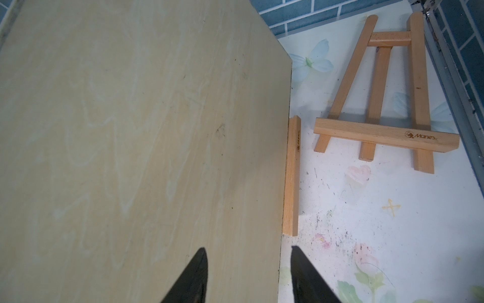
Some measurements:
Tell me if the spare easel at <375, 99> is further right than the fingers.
yes

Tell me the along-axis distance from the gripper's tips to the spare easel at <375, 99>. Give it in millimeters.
271 mm

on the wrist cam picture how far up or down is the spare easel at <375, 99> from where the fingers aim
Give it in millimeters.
up 35 mm

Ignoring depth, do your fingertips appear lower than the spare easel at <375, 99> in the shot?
yes

